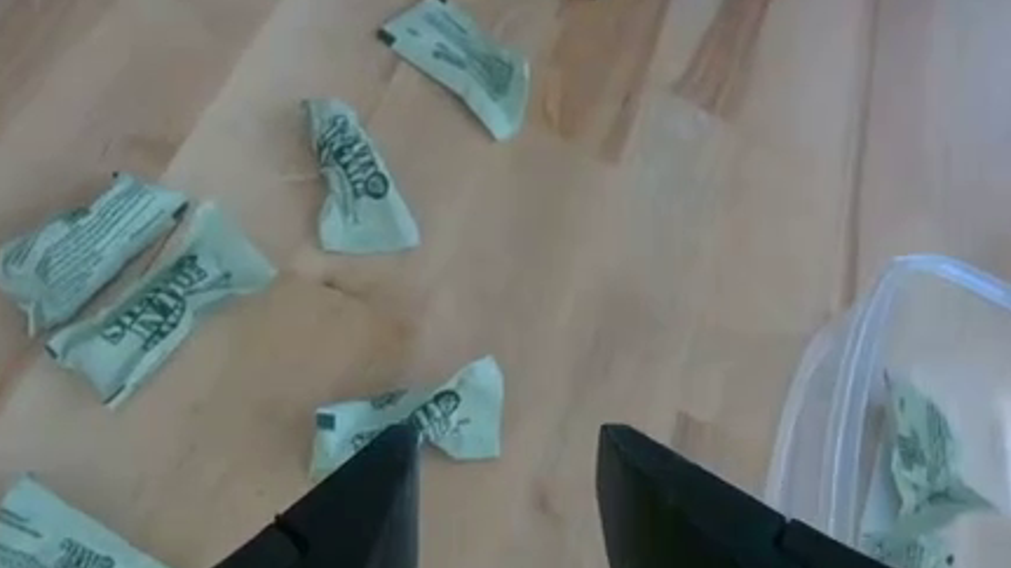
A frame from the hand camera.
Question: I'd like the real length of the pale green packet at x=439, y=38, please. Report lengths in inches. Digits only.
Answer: 2.2

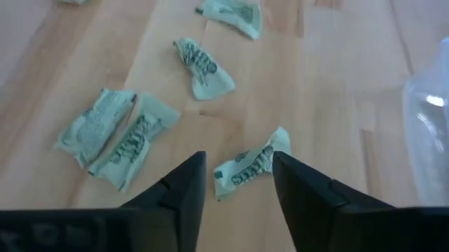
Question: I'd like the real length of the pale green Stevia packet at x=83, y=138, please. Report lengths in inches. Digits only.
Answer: 1.9

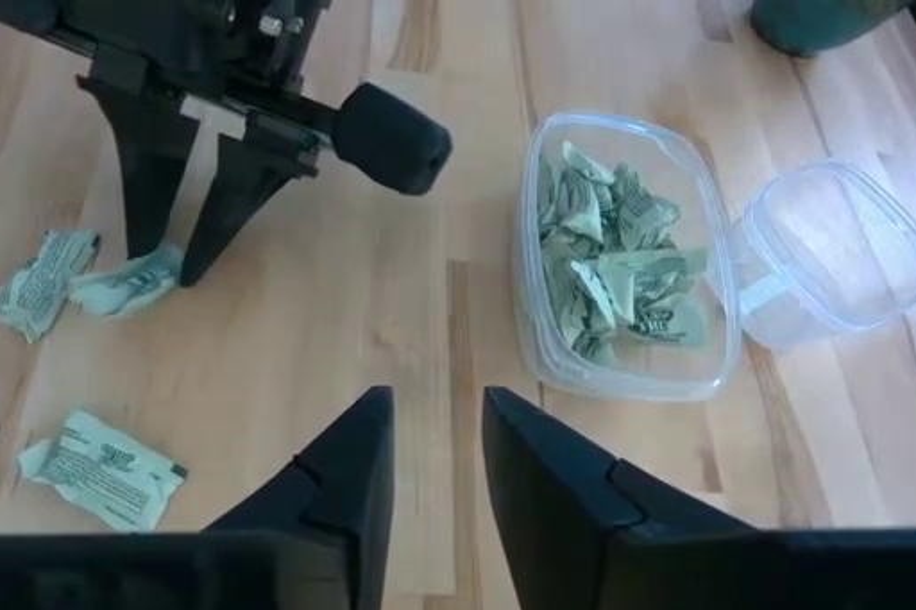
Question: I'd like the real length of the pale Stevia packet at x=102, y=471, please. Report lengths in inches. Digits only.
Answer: 2.0

